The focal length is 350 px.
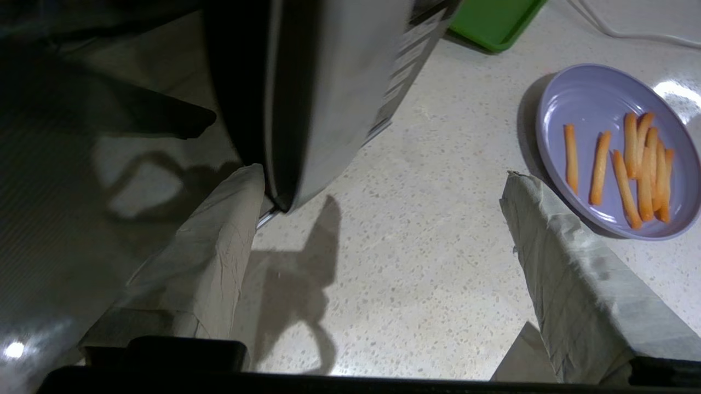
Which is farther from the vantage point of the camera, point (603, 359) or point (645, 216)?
point (645, 216)

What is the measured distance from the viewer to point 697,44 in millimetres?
479

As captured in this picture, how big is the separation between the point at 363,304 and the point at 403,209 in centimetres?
8.9

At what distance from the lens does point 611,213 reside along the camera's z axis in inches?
13.65

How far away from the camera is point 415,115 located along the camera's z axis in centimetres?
34.7

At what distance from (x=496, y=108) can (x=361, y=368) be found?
290 mm

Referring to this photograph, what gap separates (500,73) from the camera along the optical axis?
38.8cm

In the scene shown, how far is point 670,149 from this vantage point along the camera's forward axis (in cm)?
37.2

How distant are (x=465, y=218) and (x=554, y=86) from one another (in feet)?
0.604

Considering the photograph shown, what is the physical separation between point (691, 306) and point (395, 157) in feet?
1.071

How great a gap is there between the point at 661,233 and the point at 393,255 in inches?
10.72

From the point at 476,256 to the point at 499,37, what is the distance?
25.7 cm

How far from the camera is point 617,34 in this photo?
0.444 metres

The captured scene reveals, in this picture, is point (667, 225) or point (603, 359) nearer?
point (603, 359)

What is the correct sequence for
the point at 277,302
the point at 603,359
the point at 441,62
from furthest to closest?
the point at 441,62 > the point at 277,302 > the point at 603,359

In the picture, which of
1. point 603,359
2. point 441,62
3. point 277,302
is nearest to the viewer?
point 603,359

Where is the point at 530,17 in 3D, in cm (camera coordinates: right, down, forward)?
(20.1, -20.4, 38.7)

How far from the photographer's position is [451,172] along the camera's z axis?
33.3 cm

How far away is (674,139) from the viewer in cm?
37.6

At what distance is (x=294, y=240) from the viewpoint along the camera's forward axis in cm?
27.7

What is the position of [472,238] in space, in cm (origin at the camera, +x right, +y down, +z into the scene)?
(10.9, 3.6, 31.4)

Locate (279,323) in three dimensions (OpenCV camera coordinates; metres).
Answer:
(-0.052, 0.090, 0.254)
